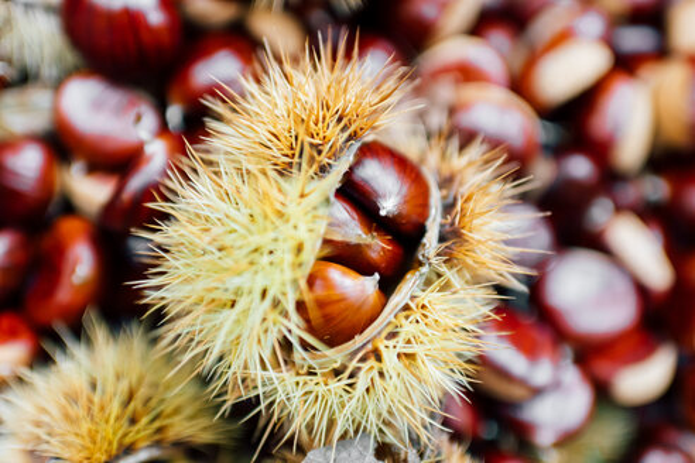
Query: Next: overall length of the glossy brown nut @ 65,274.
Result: 3.0 centimetres
